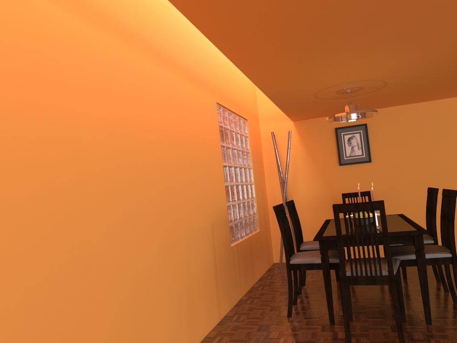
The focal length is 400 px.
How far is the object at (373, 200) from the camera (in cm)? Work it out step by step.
Endpoints: (371, 182), (379, 228)
Actual size ≈ 33.0 cm
Size in the image = √((379 - 371)² + (228 - 182)²) = 47 px
Distance = focal length × actual size / size in the image = 400 × 33.0 / 47 = 280.9 cm
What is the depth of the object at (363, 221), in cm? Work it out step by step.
Endpoints: (340, 217), (380, 224)
Actual size ≈ 31.3 cm
Size in the image = √((380 - 340)² + (224 - 217)²) = 41 px
Distance = focal length × actual size / size in the image = 400 × 31.3 / 41 = 305.4 cm
